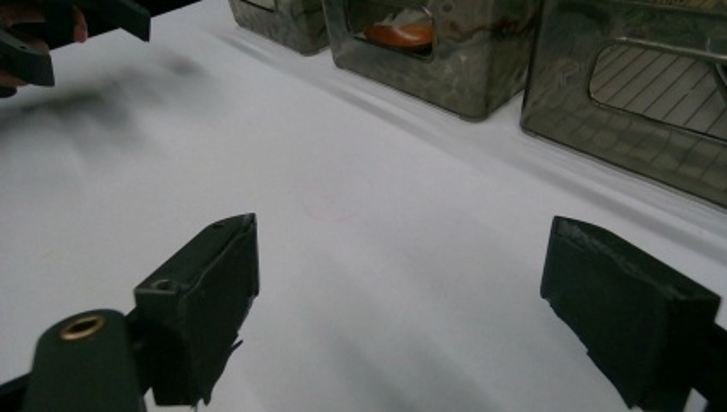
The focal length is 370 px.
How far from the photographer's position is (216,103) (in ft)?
0.986

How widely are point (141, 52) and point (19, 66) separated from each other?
0.688ft

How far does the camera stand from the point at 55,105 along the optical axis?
345 mm

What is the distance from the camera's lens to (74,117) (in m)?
0.321

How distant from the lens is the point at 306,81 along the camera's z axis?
11.98 inches

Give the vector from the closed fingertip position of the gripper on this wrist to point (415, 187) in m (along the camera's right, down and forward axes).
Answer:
(0.019, -0.016, 0.087)

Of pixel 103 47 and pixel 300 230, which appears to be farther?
pixel 103 47

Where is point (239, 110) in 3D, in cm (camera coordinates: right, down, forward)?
(-9.6, -7.3, 28.7)

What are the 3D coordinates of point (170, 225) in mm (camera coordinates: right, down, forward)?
(-108, 11, 208)

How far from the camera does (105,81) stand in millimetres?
369

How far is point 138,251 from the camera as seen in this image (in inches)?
7.77

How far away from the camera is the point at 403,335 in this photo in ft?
0.474

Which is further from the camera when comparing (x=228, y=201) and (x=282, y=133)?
(x=282, y=133)

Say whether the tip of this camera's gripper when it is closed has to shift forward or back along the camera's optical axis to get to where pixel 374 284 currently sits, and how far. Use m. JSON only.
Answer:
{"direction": "forward", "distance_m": 0.050}

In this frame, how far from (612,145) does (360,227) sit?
0.131 metres

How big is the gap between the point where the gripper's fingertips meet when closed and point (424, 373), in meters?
0.059

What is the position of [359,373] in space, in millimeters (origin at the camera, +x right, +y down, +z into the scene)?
(-1, 62, 137)

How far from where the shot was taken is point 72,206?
23.3 centimetres

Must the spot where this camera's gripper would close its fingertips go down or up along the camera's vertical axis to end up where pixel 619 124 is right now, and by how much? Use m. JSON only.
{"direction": "up", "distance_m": 0.045}

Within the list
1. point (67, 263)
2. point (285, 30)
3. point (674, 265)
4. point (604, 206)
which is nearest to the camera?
point (674, 265)

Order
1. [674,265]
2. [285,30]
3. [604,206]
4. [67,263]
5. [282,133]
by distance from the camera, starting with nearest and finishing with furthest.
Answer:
[674,265], [604,206], [67,263], [282,133], [285,30]

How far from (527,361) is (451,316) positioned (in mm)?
30

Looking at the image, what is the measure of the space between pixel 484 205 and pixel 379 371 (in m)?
0.095

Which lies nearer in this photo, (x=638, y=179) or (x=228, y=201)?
(x=638, y=179)

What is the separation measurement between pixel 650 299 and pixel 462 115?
0.186 metres

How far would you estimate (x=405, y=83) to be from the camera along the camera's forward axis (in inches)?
10.18

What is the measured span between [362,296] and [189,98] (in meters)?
0.249
